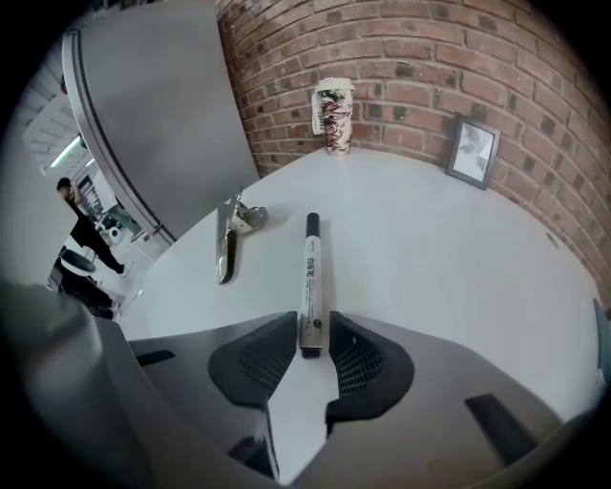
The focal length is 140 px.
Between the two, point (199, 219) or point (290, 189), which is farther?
point (199, 219)

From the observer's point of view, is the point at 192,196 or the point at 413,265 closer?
the point at 413,265

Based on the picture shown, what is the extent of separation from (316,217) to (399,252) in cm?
9.7

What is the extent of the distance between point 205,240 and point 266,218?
0.10 metres

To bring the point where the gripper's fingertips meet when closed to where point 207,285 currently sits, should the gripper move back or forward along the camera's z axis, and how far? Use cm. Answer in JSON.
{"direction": "forward", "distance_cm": 2.6}

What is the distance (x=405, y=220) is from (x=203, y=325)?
24.8 centimetres

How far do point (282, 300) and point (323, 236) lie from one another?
0.263 feet

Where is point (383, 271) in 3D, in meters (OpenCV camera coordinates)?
(0.066, 0.025, 0.122)

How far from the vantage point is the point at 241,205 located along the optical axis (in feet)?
0.55

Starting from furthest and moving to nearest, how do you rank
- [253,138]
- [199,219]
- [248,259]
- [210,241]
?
[253,138] → [199,219] → [210,241] → [248,259]

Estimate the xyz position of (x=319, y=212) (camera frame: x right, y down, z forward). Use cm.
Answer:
(1.1, -4.1, 18.7)

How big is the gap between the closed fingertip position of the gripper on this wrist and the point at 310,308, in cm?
0.7

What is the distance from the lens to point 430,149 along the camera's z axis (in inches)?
10.45

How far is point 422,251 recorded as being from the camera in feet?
0.42

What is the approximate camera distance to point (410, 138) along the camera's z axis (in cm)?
27.9

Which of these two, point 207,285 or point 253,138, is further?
point 253,138

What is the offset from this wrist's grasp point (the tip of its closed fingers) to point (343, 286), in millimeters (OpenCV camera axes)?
(35, -17, 12)

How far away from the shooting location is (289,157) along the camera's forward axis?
56.3 cm

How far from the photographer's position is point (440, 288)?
0.333 feet

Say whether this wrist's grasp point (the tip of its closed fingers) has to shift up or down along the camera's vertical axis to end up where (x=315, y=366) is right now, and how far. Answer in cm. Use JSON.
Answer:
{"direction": "down", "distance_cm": 3.1}

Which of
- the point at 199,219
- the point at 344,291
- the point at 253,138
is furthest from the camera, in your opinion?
the point at 253,138

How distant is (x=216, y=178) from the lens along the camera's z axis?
0.50m

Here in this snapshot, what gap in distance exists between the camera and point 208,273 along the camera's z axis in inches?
5.59

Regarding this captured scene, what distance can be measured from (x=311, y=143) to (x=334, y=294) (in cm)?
53.5

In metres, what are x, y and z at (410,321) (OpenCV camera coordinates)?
(0.077, 0.060, 0.091)

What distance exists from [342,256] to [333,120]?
326 millimetres

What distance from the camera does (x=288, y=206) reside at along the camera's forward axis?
20.5cm
